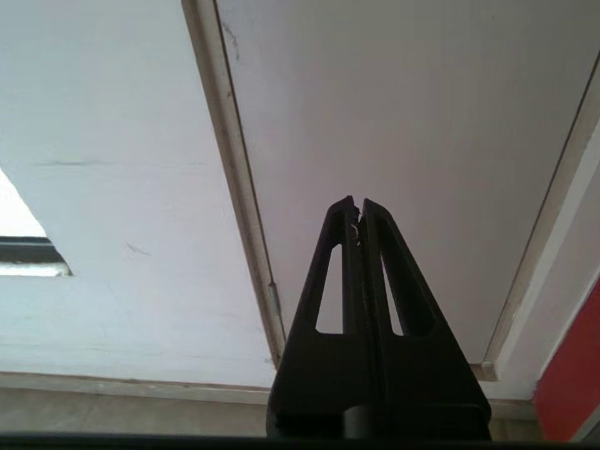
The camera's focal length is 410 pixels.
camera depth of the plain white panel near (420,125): 61 centimetres
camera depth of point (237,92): 61 centimetres
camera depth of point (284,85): 60 centimetres
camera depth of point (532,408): 101 centimetres
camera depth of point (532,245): 72 centimetres
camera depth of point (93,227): 79 centimetres
